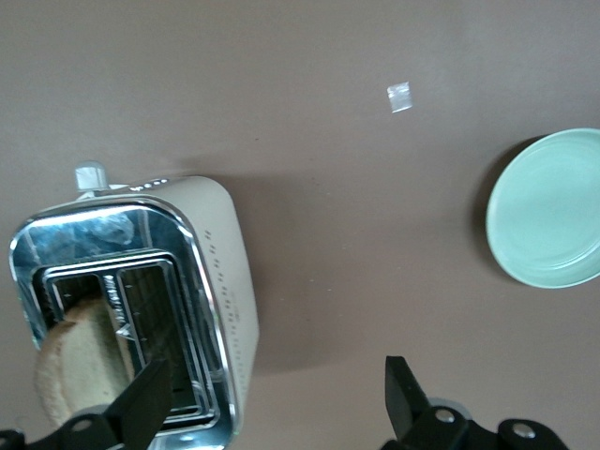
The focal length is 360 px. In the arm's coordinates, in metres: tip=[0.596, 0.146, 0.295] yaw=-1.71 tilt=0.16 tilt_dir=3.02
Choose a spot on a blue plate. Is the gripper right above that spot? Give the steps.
Blue plate: pixel (545, 201)
Spot straight below the gripper: (293, 219)
Error right in the image ≈ 0.317 m
Error up in the image ≈ 0.017 m
Image right, in the arm's axes = (cos(yaw), sin(yaw)) = (cos(-1.71), sin(-1.71)) = (-0.139, -0.990)
Image up, in the arm's axes = (-sin(yaw), cos(yaw)) = (0.990, -0.139)
Move = error right × image right + error up × image up = 0.317 × (-0.139, -0.990) + 0.017 × (0.990, -0.139) = (-0.027, -0.316) m
Target = tip + move = (0.596, 0.146) + (-0.027, -0.316) = (0.569, -0.170) m
Distance to move = √((-0.027)² + (-0.316)²) = 0.317 m
Lined up (within 0.02 m)? 0.317 ≥ 0.02, so no
